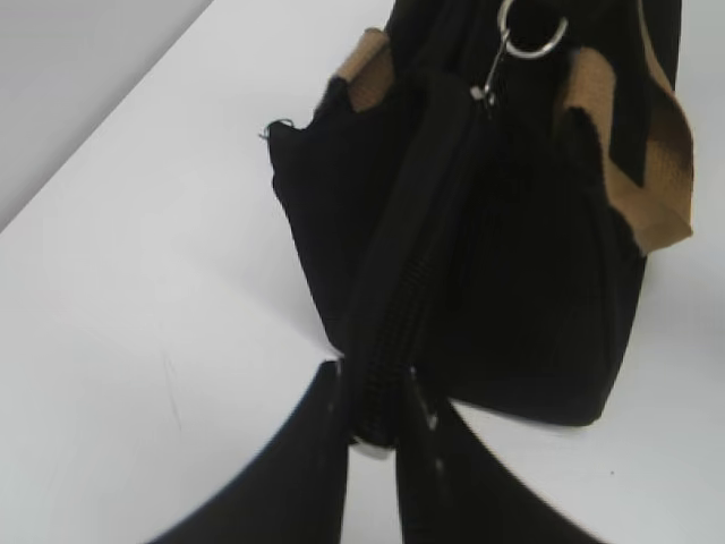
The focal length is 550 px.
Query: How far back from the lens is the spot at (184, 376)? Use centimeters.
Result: Around 35.1 centimeters.
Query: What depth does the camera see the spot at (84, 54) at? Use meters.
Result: It's roughly 0.484 meters from the lens.
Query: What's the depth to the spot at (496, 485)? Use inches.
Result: Close to 2.9 inches.
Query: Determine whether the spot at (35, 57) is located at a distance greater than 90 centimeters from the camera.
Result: No.
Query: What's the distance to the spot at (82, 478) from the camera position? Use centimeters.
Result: It's 33.7 centimeters away.
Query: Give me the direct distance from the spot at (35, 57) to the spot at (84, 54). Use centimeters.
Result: Close to 4.7 centimeters.
